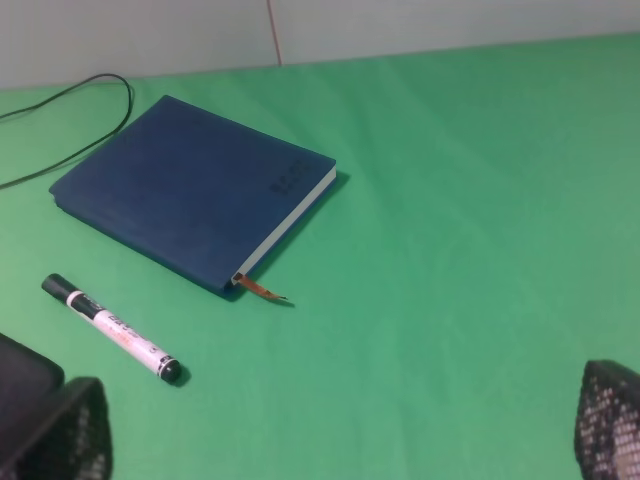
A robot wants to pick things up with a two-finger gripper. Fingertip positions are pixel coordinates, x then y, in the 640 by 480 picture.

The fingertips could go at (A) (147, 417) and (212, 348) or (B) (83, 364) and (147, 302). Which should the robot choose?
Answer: B

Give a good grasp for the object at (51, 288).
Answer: [[90, 345], [129, 310]]

